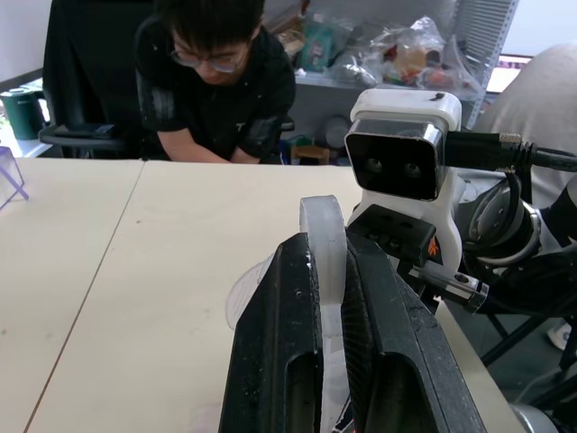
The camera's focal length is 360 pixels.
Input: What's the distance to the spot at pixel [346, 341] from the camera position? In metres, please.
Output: Roughly 0.075 m
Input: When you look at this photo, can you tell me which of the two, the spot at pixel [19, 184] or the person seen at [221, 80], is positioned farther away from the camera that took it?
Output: The person seen at [221, 80]
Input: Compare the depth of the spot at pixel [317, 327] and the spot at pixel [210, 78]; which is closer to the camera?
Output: The spot at pixel [317, 327]
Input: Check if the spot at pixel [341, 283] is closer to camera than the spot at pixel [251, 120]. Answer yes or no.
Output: Yes
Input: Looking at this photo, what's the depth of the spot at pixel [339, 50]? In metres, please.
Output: Roughly 1.375 m
